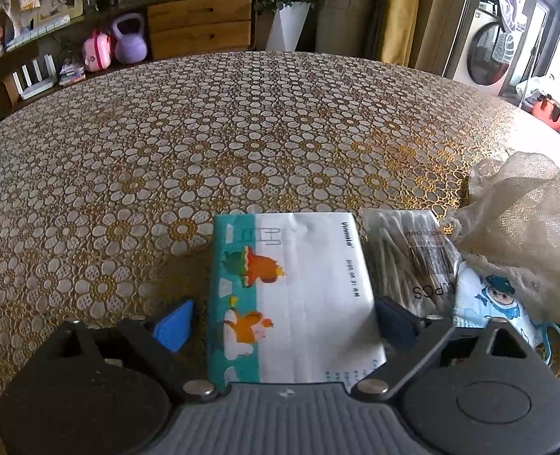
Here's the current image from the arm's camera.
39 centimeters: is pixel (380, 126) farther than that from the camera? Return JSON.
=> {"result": false}
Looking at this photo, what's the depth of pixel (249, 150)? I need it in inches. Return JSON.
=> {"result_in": 9.5}
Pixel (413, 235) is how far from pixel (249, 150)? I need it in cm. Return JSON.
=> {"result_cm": 14.7}
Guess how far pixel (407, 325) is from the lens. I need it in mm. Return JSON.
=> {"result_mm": 99}
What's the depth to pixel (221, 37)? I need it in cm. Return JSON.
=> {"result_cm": 117.2}
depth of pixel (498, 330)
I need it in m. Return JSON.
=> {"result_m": 0.070}
